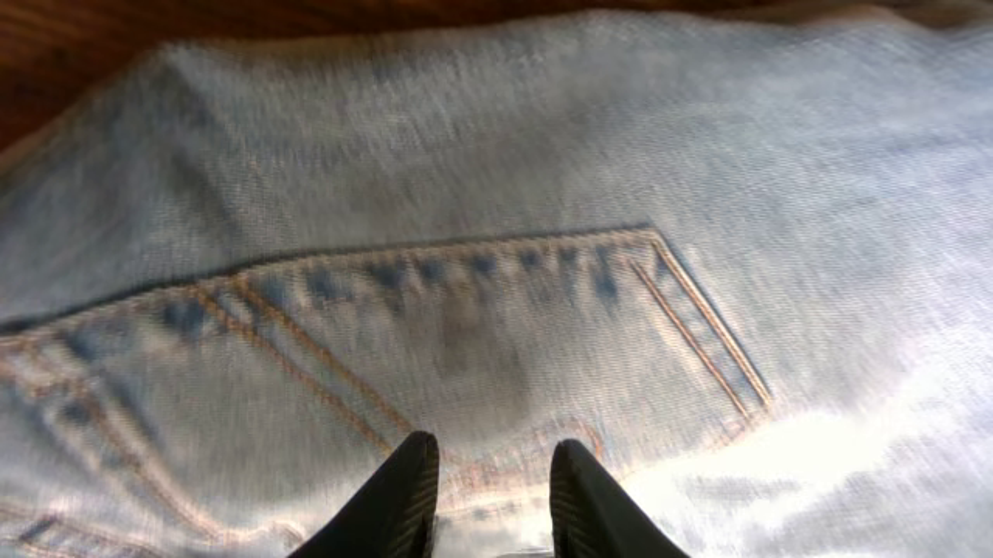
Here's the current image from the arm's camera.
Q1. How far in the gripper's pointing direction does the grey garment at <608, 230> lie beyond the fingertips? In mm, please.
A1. 31 millimetres ahead.

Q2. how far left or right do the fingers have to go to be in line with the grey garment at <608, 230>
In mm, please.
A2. About 25 millimetres to the right.

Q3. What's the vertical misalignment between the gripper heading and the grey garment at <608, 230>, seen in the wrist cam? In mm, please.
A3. Approximately 34 millimetres up.

